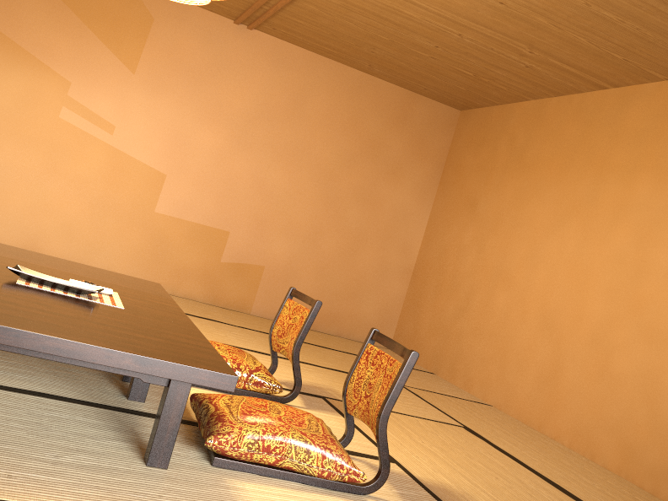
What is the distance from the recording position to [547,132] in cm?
604

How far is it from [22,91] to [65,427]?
177 inches

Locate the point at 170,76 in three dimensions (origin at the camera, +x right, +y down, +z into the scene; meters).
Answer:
(-1.42, -1.51, 6.55)

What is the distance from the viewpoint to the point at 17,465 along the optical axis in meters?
2.03

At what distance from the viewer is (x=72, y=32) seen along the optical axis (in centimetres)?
625

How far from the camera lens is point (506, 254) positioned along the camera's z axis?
610 cm

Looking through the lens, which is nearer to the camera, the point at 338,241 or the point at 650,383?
the point at 650,383

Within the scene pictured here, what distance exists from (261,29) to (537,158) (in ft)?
8.80

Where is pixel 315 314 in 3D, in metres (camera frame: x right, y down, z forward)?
(-0.09, 0.32, 3.70)

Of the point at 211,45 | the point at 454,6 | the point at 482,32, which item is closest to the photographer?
the point at 454,6

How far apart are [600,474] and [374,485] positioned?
220 centimetres

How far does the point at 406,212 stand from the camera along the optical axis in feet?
24.4

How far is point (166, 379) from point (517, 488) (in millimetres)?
1852

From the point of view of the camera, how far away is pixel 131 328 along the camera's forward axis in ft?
8.33

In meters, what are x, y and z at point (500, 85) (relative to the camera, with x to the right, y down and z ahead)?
(1.38, -1.36, 6.22)

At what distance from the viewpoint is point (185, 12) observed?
6540 mm

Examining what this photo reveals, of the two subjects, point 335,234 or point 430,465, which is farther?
point 335,234

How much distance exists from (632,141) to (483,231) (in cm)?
169

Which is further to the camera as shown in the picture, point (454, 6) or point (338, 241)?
point (338, 241)

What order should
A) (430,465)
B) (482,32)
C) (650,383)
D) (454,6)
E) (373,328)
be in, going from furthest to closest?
(482,32) > (454,6) > (650,383) > (430,465) > (373,328)

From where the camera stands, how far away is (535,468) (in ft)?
12.9

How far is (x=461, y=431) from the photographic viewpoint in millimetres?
4346

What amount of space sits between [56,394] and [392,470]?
1365 millimetres
